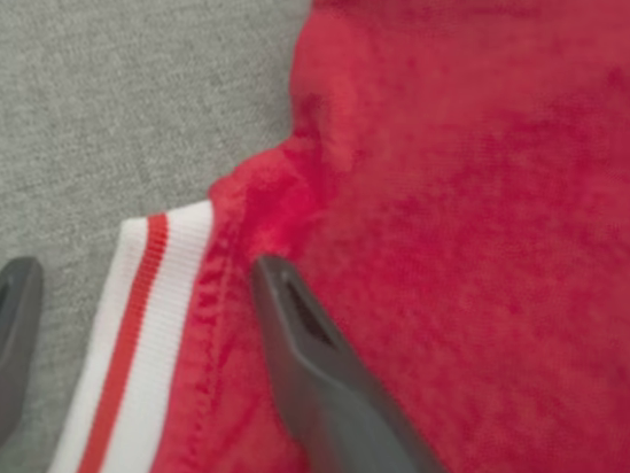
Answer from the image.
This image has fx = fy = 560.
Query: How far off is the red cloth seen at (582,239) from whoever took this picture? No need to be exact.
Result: It's 113 millimeters away.
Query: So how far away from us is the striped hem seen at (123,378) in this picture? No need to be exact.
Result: Approximately 86 millimeters.
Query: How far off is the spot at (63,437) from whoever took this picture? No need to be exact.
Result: Somewhere near 81 millimeters.
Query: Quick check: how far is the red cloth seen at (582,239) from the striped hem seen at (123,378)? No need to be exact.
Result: That's roughly 84 millimeters.
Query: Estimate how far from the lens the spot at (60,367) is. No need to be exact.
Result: Roughly 87 millimeters.
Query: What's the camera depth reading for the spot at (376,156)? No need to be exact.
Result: Estimated at 115 millimeters.
